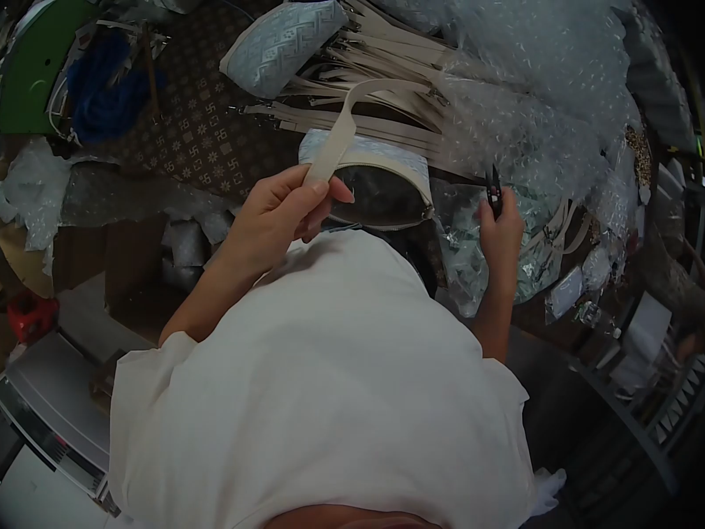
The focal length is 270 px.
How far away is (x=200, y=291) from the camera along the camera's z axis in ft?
0.777

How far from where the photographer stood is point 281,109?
16.53 inches

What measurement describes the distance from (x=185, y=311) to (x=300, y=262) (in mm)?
143

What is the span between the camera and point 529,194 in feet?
1.443

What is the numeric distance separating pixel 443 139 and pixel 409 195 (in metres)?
0.169

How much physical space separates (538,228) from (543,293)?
24.1 centimetres

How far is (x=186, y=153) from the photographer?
0.433m

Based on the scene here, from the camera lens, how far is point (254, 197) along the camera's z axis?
0.194m

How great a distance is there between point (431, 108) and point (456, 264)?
1.027 ft

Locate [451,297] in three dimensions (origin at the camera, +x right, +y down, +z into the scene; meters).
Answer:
(0.209, 0.069, 0.544)

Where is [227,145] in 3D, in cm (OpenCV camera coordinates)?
(-23.5, -23.1, 44.2)

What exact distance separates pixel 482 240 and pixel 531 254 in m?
0.269

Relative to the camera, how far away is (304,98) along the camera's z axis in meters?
0.423

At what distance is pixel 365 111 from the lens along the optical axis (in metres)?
0.442

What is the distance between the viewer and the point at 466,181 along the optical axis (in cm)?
49.0

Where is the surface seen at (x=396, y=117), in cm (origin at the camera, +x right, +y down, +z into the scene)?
(8.6, -26.9, 44.0)

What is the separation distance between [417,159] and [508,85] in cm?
25.7

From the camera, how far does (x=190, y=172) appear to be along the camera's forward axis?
1.451 feet
